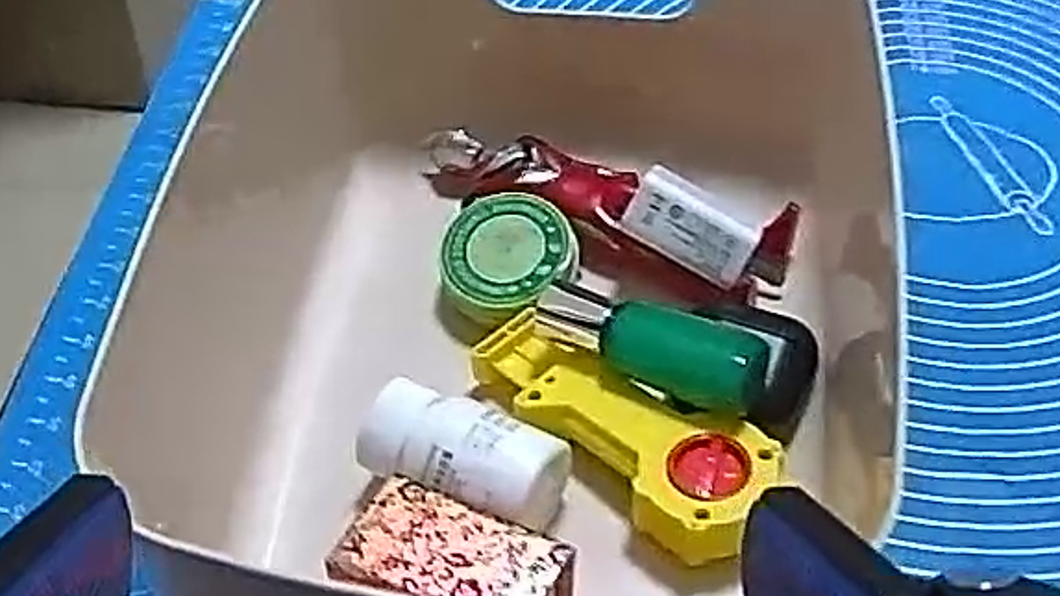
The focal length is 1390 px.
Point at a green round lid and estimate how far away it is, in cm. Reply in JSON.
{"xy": [509, 248], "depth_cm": 49.8}
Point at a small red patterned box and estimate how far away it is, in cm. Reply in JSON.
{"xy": [454, 558], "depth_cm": 38.5}
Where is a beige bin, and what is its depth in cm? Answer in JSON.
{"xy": [241, 156], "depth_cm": 45.4}
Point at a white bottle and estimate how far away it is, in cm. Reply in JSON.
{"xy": [463, 443], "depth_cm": 41.9}
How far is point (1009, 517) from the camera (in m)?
0.427
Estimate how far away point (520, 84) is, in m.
0.562
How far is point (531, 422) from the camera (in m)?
0.455
